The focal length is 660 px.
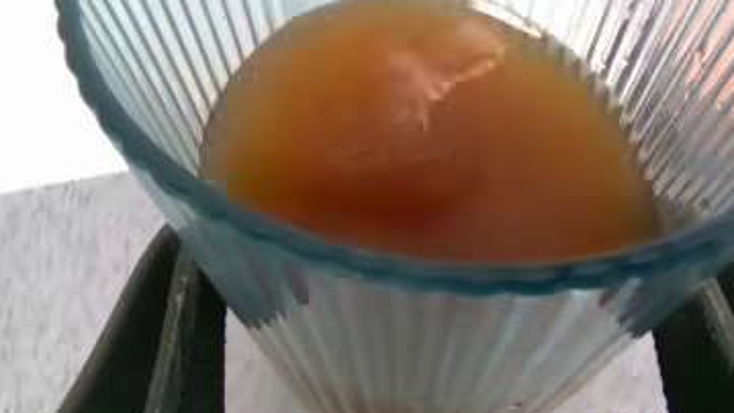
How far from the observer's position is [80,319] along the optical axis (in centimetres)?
32.3

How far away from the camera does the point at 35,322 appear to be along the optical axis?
1.071 ft

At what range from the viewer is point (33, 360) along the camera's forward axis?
0.314m

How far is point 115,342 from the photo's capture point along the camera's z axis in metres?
0.088

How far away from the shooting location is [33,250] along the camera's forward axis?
353mm

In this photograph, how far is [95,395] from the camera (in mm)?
82
